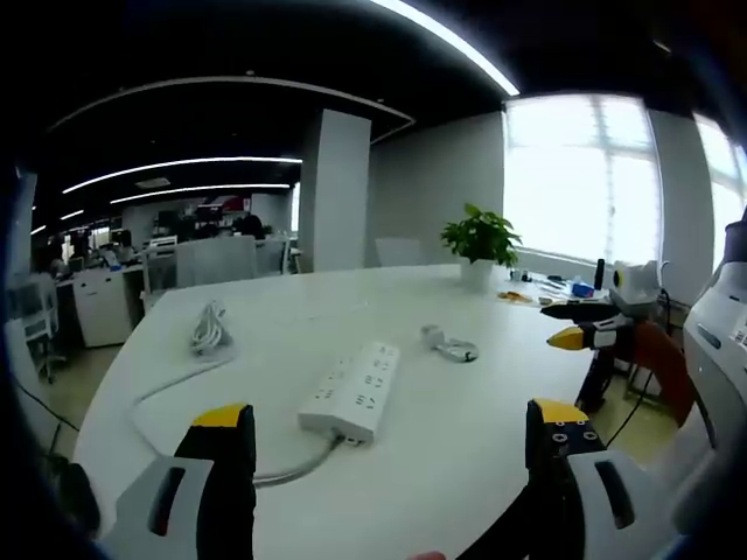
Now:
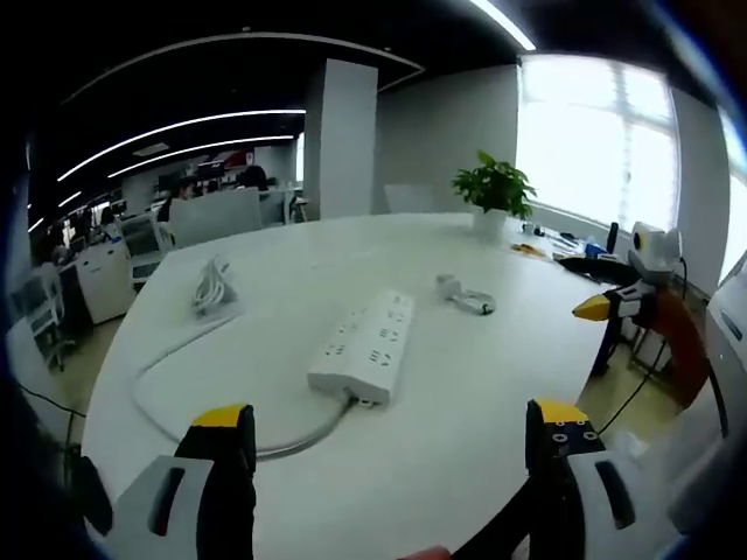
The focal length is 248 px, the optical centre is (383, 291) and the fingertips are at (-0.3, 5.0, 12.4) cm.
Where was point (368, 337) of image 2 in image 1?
[355, 383]
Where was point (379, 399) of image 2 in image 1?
[364, 438]
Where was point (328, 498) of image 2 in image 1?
[316, 523]
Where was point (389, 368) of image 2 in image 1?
[373, 410]
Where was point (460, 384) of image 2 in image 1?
[442, 425]
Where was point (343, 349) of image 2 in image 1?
[332, 393]
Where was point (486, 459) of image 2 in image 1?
[468, 492]
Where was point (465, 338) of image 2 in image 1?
[448, 384]
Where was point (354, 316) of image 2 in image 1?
[342, 364]
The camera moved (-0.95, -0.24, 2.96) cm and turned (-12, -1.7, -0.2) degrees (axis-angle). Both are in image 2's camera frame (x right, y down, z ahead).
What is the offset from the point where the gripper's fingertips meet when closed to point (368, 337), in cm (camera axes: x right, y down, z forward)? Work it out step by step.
Match in image 1: (355, 383)
Lens distortion: too large to triangulate
Depth ≈ 29.1 cm
Right of the camera = (x - centre x) × depth / focal length = (368 - 383) × 29.1 / 248 = -1.8 cm
Down from the camera = (y - centre y) × depth / focal length = (337 - 291) × 29.1 / 248 = 5.4 cm
From the fingertips = (right, down, depth) - fingertips = (-1.8, 5.4, 29.1) - (-0.3, 5.0, 12.4) = (-1.5, 0.4, 16.7) cm
Would closing now pinch that exact spot? no
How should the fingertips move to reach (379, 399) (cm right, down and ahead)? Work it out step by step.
Match in image 1: (364, 438)
Lens distortion: too large to triangulate
Depth ≈ 23.3 cm
Right of the camera ≈ -0.4 cm
Down from the camera ≈ 10.9 cm
From the fingertips = (right, down, depth) - fingertips = (-0.4, 10.9, 23.3) - (-0.3, 5.0, 12.4) = (-0.1, 5.9, 10.9) cm
Would closing now pinch that exact spot? no
